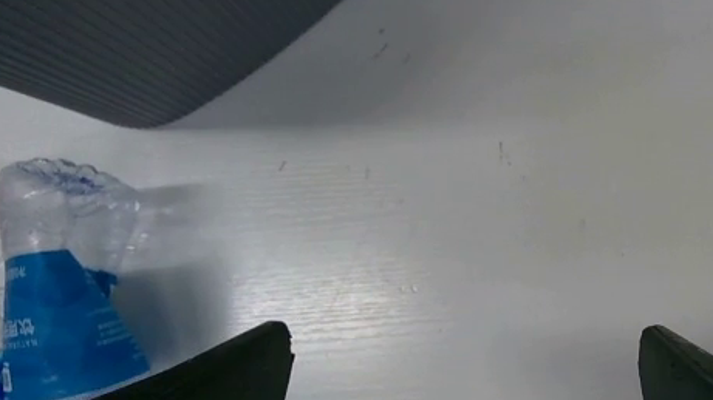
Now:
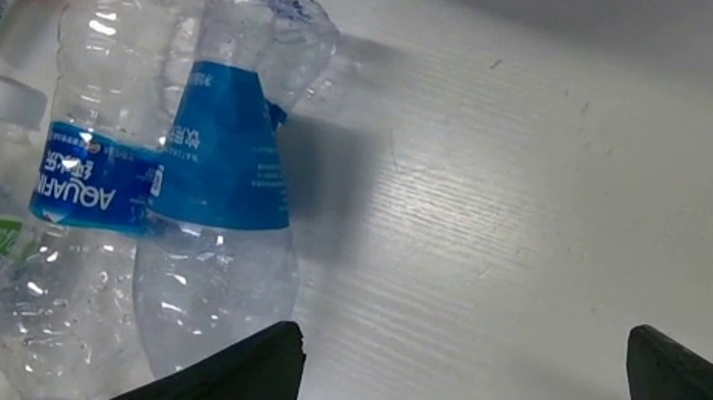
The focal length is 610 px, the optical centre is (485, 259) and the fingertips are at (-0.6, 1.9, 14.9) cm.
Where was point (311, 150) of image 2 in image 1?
[151, 297]
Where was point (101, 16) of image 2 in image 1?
out of view
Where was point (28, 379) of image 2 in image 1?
out of view
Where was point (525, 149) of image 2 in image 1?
[333, 224]
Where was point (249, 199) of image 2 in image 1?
[100, 358]
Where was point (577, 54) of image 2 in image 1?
[344, 134]
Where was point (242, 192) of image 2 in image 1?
[91, 355]
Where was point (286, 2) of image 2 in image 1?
[73, 181]
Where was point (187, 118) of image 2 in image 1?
[15, 311]
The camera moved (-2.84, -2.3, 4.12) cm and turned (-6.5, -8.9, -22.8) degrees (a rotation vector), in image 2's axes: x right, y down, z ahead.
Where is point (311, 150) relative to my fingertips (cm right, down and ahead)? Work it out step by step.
In image 1: (151, 297)
Lens distortion: small
Corrected for the turn = (151, 297) rotated by (6.5, 8.9, 22.8) degrees = (284, 122)
Parallax in y = 122 - 150 = -28 px
Pixels from centre = 122 - 259 = -137 px
Depth = (focal length * move down - pixels from centre * move ahead) / parallax = (610 * (-2.3) - (-137) * 4.12) / (-28) = (-1403 - (-564.44)) / (-28) = -838.56 / (-28) = 29.9 cm
Right of the camera = (x - centre x) * depth / focal length = (311 - 485) * 29.9 / 610 = -8.5 cm
Down from the camera = (y - centre y) * depth / focal length = (150 - 259) * 29.9 / 610 = -5.3 cm
Offset = (right, down, depth) - fingertips = (-8.5, -5.3, 29.9) - (-0.6, 1.9, 14.9) = (-7.9, -7.2, 15.0) cm
Between the fingers? no
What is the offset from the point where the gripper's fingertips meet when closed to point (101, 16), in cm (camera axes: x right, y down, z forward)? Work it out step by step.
In image 1: out of view, so can't triangulate
Depth by eye ~ 25.6 cm
Right of the camera ~ -16.4 cm
Down from the camera ~ -10.4 cm
Offset = (right, down, depth) - fingertips = (-16.4, -10.4, 25.6) - (-0.6, 1.9, 14.9) = (-15.8, -12.3, 10.7) cm
Between the fingers? no
